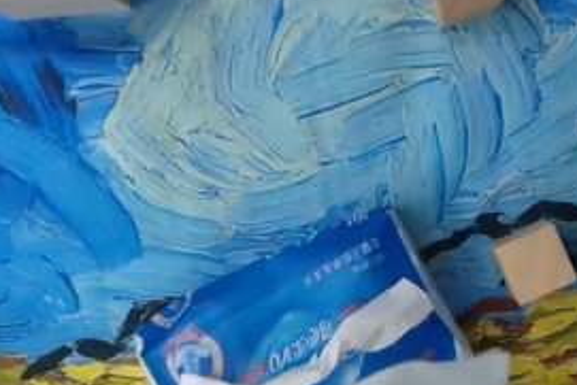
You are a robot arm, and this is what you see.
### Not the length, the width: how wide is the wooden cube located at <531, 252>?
30 millimeters

